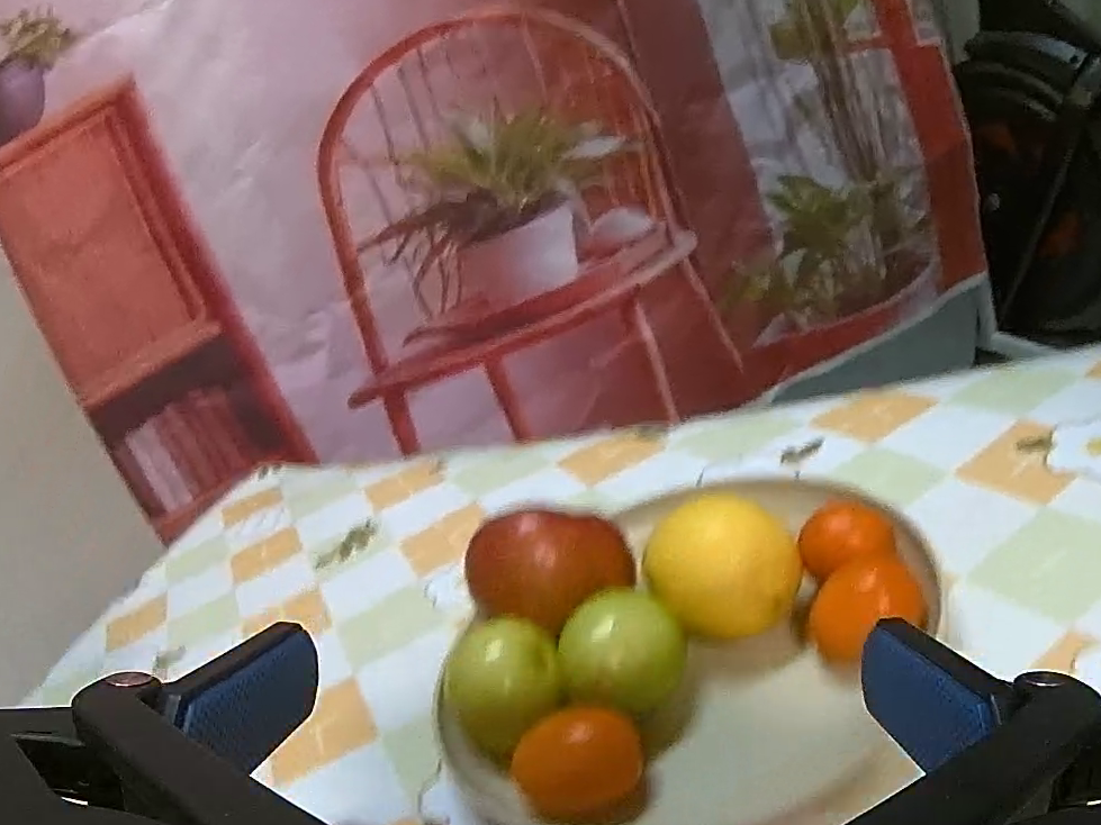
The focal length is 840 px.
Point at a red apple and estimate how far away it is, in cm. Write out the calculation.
Location: (530, 564)
Edge pixels: (482, 605), (608, 521)
Size in pixels = sqrt((608 - 482)**2 + (605 - 521)**2) = 151 px
Real size ~ 6.1 cm
Distance = focal length * real size / size in pixels = 840 * 6.1 / 151 = 33.9 cm
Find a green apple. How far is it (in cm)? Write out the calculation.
Location: (624, 651)
Edge pixels: (560, 635), (684, 663)
Size in pixels = sqrt((684 - 560)**2 + (663 - 635)**2) = 127 px
Real size ~ 4.5 cm
Distance = focal length * real size / size in pixels = 840 * 4.5 / 127 = 29.8 cm
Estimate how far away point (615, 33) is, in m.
0.93
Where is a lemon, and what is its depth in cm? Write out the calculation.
Location: (724, 564)
Edge pixels: (673, 510), (776, 623)
Size in pixels = sqrt((776 - 673)**2 + (623 - 510)**2) = 153 px
Real size ~ 5.8 cm
Distance = focal length * real size / size in pixels = 840 * 5.8 / 153 = 31.8 cm
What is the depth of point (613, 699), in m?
0.28
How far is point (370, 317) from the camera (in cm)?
91.7
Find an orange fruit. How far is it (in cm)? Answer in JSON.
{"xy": [580, 762], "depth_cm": 25.6}
